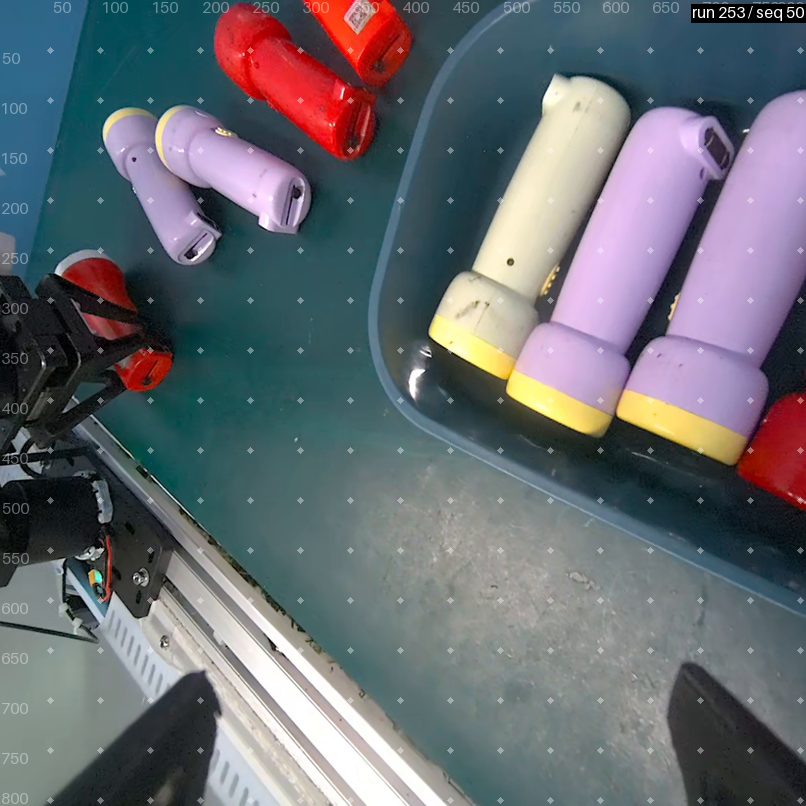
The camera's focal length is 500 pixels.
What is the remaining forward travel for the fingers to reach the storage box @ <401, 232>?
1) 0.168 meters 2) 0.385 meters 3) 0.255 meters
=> 1
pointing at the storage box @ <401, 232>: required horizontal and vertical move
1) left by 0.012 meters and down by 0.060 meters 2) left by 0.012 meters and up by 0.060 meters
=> 2
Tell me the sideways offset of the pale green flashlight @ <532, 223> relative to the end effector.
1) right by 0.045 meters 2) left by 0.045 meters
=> 1
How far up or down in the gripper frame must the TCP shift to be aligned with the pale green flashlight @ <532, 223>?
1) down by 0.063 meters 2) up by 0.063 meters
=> 2
